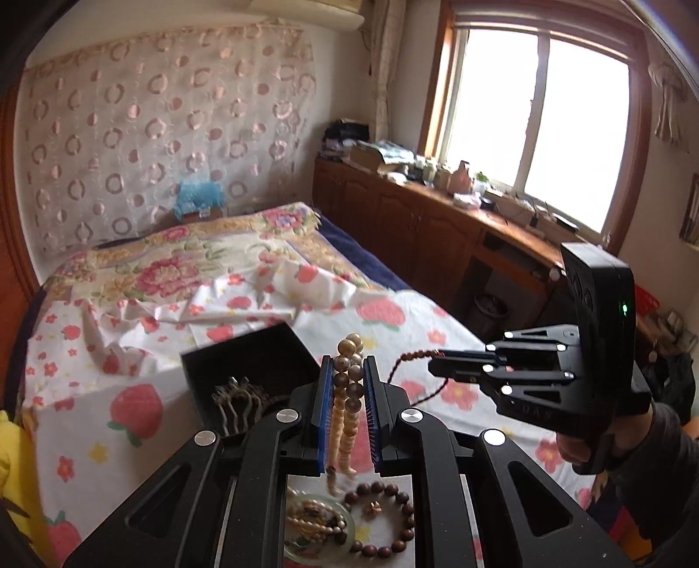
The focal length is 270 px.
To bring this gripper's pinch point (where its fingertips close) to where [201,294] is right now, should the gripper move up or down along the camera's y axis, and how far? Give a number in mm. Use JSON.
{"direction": "up", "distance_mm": 45}

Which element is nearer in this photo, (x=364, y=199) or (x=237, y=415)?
(x=237, y=415)

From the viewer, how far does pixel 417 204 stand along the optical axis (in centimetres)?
141.7

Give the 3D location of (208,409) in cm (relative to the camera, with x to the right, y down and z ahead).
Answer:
(-14.8, 11.8, 23.7)

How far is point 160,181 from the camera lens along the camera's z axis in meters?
1.384

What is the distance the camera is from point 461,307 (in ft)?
4.998

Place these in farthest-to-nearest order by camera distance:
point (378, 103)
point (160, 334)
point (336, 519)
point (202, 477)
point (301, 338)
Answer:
point (378, 103), point (160, 334), point (301, 338), point (336, 519), point (202, 477)

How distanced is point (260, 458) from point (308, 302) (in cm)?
74.7

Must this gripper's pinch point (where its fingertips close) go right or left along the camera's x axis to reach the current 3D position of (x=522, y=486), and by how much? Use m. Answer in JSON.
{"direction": "right", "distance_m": 0.045}

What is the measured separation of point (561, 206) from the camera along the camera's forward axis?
1161 mm

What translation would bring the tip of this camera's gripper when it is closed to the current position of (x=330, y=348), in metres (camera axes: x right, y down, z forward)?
(-0.025, 0.033, 0.223)

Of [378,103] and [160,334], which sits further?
[378,103]

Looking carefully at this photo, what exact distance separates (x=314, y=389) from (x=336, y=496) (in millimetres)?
181

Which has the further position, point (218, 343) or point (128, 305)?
point (128, 305)

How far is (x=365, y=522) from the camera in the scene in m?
0.181

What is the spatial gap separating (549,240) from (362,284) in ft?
3.647

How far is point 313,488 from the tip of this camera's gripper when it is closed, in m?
0.165

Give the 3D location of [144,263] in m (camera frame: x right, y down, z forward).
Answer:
(-0.860, -0.141, 0.882)

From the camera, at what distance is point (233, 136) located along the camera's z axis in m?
1.530

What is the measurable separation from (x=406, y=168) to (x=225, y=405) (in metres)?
1.784

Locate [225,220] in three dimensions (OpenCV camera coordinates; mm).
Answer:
(-618, -383, 1201)

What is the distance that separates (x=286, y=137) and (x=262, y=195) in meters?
0.493

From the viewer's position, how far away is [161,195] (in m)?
1.444

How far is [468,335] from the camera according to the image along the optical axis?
41.4 cm

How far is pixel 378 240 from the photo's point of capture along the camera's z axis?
173.9 cm

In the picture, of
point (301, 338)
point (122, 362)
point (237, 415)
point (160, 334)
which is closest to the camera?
point (237, 415)

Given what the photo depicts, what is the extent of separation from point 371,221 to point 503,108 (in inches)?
49.22
